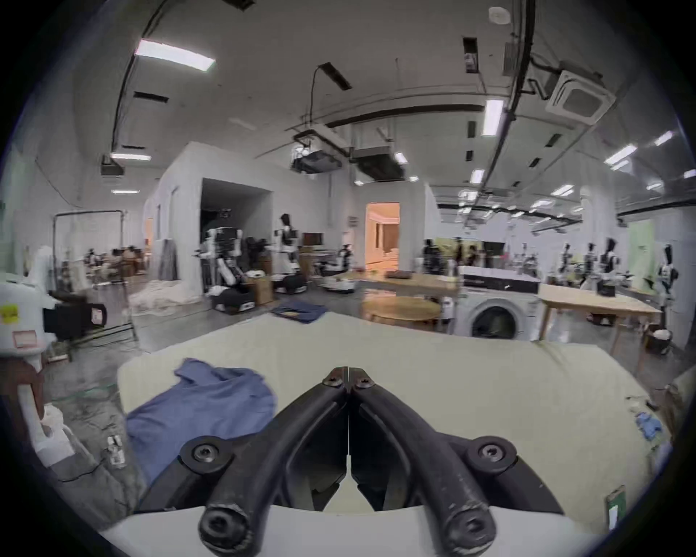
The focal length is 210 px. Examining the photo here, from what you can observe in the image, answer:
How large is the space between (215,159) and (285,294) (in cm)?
320.1

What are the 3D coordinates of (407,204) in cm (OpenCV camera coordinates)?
(184.3, -231.2, 598.8)

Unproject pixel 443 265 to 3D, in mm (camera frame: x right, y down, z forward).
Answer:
(1280, -179, 2563)

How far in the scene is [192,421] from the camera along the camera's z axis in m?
0.33

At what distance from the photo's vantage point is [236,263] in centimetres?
301.1

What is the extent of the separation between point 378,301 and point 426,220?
4.91 m

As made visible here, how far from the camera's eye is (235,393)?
0.47 m

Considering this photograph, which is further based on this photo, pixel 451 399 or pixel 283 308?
pixel 283 308

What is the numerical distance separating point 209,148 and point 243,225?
2.58 metres

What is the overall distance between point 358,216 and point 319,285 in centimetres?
317.9

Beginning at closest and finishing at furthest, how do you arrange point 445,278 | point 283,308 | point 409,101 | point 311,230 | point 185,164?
point 283,308, point 445,278, point 185,164, point 409,101, point 311,230

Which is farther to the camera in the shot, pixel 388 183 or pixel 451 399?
pixel 388 183

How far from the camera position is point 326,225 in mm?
6464

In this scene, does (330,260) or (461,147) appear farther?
(461,147)

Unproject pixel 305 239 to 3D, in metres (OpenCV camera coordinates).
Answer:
(-1.154, -1.061, 5.497)

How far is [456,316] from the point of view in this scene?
1.29 m

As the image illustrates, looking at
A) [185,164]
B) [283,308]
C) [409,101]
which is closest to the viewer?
[283,308]

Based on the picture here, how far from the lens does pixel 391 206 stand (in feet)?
20.83

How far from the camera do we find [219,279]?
3.43 metres

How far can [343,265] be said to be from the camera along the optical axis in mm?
4012

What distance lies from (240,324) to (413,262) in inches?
230.37

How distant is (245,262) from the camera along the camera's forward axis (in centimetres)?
453.9

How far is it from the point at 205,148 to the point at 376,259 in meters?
5.98
